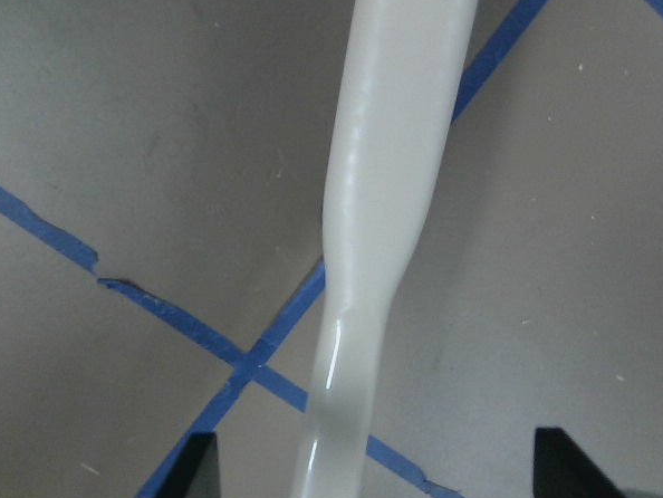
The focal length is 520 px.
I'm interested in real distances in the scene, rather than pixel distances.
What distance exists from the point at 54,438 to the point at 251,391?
9.8 cm

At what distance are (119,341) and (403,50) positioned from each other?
0.580 feet

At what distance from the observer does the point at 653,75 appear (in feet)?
0.728

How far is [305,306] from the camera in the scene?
240 mm

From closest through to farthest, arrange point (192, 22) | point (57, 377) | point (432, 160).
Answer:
point (432, 160) < point (192, 22) < point (57, 377)

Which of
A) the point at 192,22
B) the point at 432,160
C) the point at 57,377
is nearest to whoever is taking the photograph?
the point at 432,160

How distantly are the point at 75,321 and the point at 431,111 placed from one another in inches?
7.14

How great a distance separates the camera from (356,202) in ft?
0.579

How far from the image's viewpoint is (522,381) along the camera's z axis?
252mm

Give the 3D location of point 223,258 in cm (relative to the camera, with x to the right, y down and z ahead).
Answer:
(-4.8, 0.4, 23.3)

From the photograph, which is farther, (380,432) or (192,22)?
(380,432)

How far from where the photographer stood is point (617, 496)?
11.0 centimetres

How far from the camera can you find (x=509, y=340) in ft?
0.810

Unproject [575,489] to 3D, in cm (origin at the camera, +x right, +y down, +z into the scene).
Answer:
(5.7, 5.6, 11.9)

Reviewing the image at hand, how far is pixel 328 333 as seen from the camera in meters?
0.190

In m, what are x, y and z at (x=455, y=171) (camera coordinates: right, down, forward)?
(0.055, -0.034, 0.226)

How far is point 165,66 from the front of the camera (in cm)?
21.4

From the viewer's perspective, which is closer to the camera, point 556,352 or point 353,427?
point 353,427

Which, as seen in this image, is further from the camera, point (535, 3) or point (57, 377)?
point (57, 377)

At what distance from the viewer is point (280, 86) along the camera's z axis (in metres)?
0.218

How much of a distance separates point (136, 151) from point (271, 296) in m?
0.086

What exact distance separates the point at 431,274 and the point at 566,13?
0.407 feet

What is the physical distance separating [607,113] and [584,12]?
0.044 meters
